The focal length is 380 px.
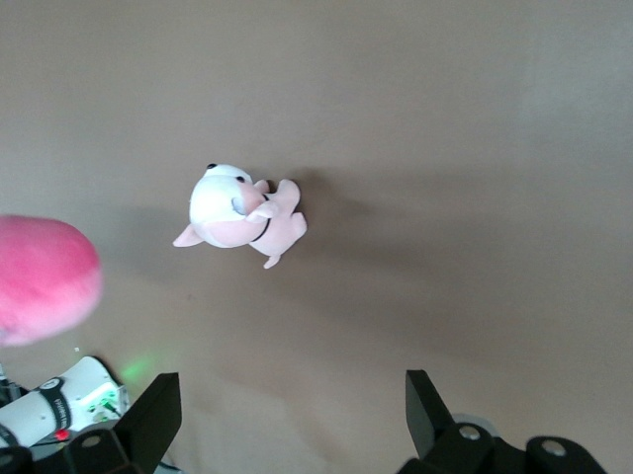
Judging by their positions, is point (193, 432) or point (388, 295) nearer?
point (388, 295)

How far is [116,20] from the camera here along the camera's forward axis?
0.700m

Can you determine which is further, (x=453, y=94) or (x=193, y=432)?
(x=193, y=432)

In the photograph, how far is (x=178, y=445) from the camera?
3.169 feet

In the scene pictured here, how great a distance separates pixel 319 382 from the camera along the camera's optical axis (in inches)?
27.25

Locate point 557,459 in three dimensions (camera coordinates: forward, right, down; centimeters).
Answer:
(9.1, 5.7, 5.3)

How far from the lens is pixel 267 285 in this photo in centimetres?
69.1

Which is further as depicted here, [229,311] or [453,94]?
[229,311]

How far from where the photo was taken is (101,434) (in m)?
0.106

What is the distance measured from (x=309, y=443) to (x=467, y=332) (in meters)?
0.409

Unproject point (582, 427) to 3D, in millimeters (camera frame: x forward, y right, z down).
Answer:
(502, 348, 250)

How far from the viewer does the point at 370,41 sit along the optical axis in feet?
1.646

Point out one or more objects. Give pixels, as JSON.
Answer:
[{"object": "pink toy", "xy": [45, 279]}]

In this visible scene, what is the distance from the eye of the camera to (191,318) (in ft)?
2.668

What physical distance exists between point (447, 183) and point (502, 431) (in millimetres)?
372

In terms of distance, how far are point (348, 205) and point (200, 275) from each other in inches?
14.19

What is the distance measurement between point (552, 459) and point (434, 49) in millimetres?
482

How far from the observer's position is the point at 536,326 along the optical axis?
0.497 m
